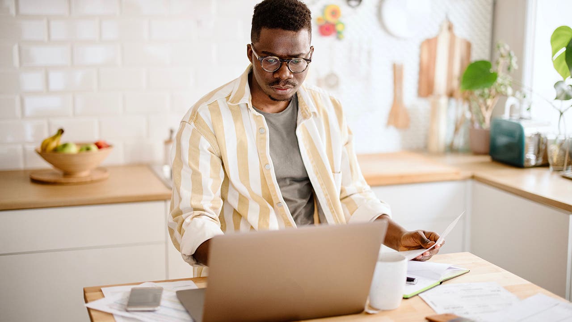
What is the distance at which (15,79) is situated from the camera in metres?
2.63

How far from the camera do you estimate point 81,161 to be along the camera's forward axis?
95.4 inches

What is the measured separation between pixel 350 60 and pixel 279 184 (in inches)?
56.4

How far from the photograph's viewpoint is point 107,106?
109 inches

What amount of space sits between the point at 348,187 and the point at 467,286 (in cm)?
59

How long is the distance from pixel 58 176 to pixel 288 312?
166cm

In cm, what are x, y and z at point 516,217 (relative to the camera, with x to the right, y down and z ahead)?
(96, 24, 241)

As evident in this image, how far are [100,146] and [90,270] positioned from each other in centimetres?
56

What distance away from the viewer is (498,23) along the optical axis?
320cm

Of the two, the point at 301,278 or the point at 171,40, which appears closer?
the point at 301,278

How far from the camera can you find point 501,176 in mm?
2594

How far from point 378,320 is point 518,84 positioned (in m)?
2.27

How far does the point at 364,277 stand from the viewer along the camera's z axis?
1.17m

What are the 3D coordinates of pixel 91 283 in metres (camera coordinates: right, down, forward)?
(-0.77, 0.48, 2.28)

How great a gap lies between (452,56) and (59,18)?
6.61 feet

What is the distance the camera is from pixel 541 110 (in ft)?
10.0

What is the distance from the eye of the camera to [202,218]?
1532mm

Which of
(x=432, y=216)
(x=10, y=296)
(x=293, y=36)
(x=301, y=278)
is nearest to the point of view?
(x=301, y=278)

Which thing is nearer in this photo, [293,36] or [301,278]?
[301,278]

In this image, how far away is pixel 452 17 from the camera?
315 cm

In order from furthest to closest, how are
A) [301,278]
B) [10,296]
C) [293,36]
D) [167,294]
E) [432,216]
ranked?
[432,216], [10,296], [293,36], [167,294], [301,278]

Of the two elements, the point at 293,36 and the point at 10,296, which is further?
the point at 10,296

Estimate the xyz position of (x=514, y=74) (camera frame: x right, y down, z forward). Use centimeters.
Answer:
(123, -47, 312)
